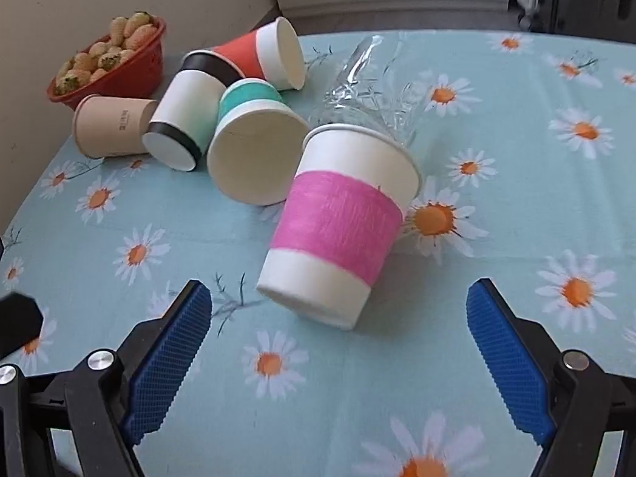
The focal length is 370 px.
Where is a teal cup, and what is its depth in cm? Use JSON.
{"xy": [253, 147], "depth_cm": 23.9}
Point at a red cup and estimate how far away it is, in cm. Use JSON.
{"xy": [262, 56], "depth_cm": 32.0}
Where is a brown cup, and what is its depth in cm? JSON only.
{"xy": [113, 125], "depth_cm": 30.9}
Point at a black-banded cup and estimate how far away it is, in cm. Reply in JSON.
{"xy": [183, 116], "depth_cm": 28.4}
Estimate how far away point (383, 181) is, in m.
0.187
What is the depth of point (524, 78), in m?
0.319
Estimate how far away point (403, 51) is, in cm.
38.4
